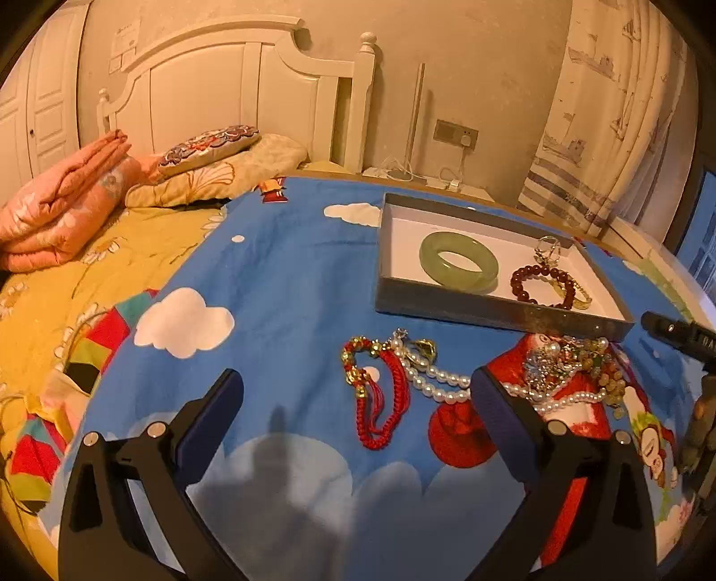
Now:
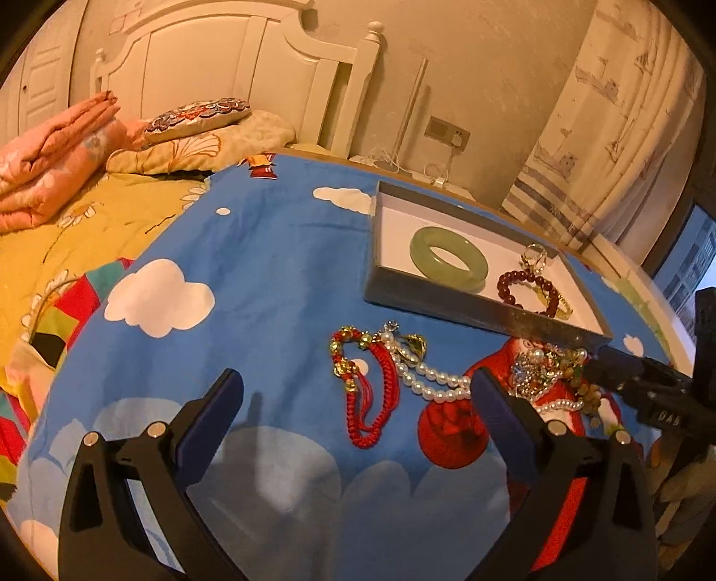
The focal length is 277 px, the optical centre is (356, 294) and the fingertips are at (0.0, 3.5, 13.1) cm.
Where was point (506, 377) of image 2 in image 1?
[521, 373]
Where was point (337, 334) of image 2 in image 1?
[347, 345]
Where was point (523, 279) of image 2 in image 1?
[537, 274]
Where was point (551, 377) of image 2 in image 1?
[569, 370]
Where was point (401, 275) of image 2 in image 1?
[409, 284]
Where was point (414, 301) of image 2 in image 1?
[425, 307]
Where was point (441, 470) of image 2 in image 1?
[453, 469]
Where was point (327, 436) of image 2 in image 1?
[339, 440]
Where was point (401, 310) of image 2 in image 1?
[412, 317]
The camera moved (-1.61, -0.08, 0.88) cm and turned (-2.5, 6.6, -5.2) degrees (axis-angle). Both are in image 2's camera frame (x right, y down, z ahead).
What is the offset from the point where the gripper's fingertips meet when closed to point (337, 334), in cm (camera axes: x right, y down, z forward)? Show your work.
In image 1: (347, 345)
Lens distortion: small
Corrected for the turn = (347, 345) rotated by (2.5, -6.6, 5.2) degrees = (311, 331)
Shift in x = 311 − 337 = -26 px
Pixels from centre = 311 − 356 = -45 px
Depth = (focal length × move right − pixels from centre × move ahead) ÷ shift = (277 × (-1.61) − (-45) × 0.88) ÷ (-26) = (-445.97 − (-39.6)) ÷ (-26) = -406.37 ÷ (-26) = 15.6 cm
Right of the camera = (x − centre x) × depth ÷ focal length = (337 − 356) × 15.6 ÷ 277 = -1.1 cm
Down from the camera = (y − centre y) × depth ÷ focal length = (334 − 294) × 15.6 ÷ 277 = 2.3 cm
Offset = (right, down, depth) − fingertips = (-1.1, 2.3, 15.6) − (0.0, 3.5, 13.1) = (-1.1, -1.2, 2.5) cm
If I closed now, would that point be between the fingertips? no
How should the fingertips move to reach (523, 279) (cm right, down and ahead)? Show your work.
In image 1: (537, 274)
Lens distortion: too large to triangulate
Depth by eye ≈ 27.3 cm
Right of the camera ≈ 18.9 cm
Down from the camera ≈ -1.6 cm
Offset = (right, down, depth) − fingertips = (18.9, -1.6, 27.3) − (0.0, 3.5, 13.1) = (18.9, -5.1, 14.2) cm
If I closed now, would that point be between the fingertips? no
